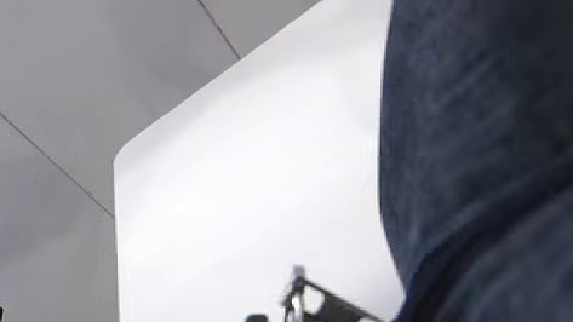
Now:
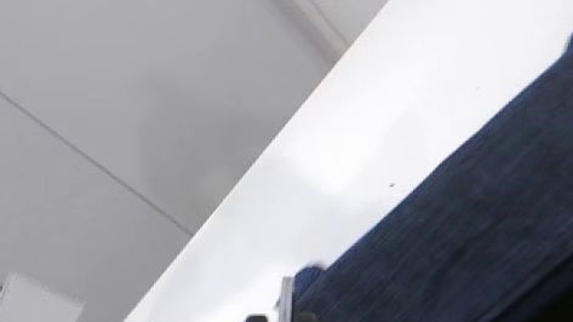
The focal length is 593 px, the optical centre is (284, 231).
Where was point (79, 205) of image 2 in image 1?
[150, 8]
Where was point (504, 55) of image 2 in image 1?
out of view
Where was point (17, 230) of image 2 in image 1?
[82, 15]
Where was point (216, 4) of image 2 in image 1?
out of view
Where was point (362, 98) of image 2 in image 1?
out of view
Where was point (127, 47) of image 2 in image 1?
out of view
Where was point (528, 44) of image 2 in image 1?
out of view
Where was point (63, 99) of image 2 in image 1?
out of view
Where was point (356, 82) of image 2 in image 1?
out of view
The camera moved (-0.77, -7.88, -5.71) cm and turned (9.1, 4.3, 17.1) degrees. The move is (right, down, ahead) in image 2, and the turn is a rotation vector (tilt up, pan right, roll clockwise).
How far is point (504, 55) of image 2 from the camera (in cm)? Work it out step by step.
In image 1: out of view, so can't triangulate
Depth by eye: about 51.2 cm
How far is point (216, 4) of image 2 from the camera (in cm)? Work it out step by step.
In image 1: out of view, so can't triangulate
Depth by eye: about 106.8 cm
